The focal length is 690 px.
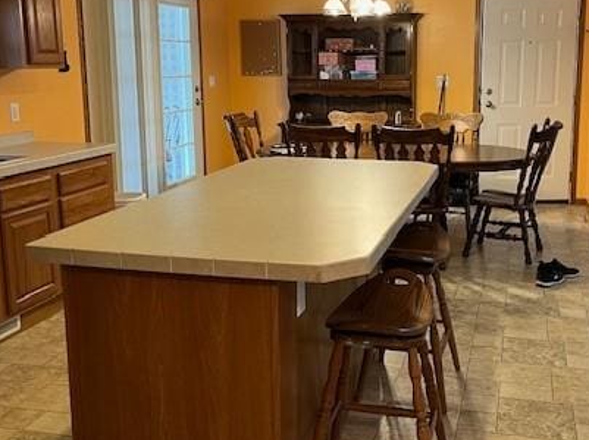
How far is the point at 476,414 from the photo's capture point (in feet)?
8.77

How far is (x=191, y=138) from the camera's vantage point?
20.9 ft

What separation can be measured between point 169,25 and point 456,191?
276 cm

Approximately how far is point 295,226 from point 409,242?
34.2 inches

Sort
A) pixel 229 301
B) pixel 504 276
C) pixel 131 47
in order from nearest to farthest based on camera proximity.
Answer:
pixel 229 301, pixel 504 276, pixel 131 47

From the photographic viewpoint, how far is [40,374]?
3196 mm

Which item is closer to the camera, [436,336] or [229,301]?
[229,301]

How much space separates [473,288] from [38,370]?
2.37m

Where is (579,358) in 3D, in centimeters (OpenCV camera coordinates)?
(131, 64, 312)

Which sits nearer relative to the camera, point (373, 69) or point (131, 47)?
point (131, 47)

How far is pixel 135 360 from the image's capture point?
1.95m

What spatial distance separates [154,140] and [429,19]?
2.73 meters

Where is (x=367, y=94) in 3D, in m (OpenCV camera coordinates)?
(0.70, -1.19, 6.50)

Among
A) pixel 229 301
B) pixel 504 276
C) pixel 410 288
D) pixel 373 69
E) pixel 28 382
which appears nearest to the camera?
pixel 229 301

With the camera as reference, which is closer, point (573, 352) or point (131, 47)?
point (573, 352)

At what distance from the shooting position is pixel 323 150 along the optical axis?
430cm

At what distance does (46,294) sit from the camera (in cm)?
379

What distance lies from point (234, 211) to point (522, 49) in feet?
15.7

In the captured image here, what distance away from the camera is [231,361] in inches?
73.5

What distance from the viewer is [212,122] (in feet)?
22.1

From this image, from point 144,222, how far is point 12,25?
7.39ft

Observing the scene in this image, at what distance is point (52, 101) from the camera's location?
447 cm

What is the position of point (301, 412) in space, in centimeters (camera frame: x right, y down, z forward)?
(3, 58, 214)
